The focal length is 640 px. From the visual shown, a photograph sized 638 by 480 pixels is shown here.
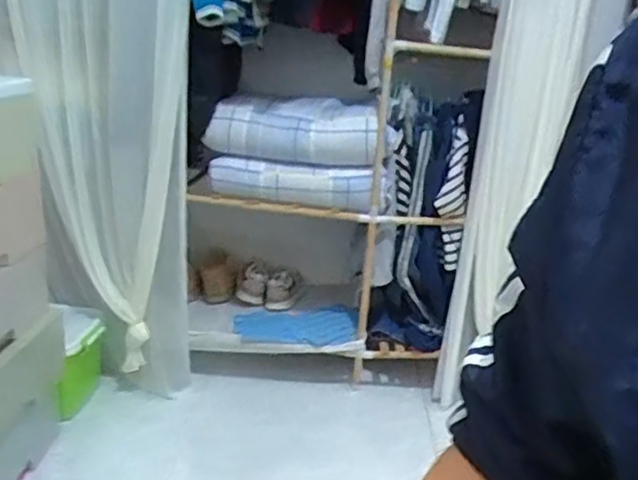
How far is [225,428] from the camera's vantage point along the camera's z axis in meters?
1.503

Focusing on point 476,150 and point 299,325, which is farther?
point 299,325

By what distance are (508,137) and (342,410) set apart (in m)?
0.776

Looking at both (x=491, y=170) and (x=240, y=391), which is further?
(x=240, y=391)

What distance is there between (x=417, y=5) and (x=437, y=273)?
63.7 cm

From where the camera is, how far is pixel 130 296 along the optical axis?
1.590 metres

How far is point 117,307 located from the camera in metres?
1.551

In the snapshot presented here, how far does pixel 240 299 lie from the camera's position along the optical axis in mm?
1857

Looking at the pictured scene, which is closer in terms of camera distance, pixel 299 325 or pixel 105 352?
pixel 105 352

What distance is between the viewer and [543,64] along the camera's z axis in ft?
4.334

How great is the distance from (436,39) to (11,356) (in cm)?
113.1

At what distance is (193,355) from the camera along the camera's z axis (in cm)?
166.5

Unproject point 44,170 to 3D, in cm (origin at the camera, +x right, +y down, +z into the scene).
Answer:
(-55.9, -14.2, 129.3)

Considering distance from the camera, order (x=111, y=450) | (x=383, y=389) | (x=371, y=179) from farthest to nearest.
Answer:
(x=383, y=389) > (x=371, y=179) > (x=111, y=450)

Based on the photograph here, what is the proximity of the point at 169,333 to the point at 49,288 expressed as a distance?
1.114 ft

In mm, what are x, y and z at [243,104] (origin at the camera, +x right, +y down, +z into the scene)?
(-182, -325, 1526)

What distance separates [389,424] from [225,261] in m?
0.608

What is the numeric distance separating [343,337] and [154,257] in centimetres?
53.1

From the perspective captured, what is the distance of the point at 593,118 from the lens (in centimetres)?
24.5

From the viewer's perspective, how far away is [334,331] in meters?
1.680

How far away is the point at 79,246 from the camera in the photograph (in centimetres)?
144.6

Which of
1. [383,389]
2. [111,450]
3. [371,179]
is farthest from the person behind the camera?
[383,389]

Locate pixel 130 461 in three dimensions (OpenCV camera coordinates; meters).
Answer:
(-0.402, 0.470, 1.351)
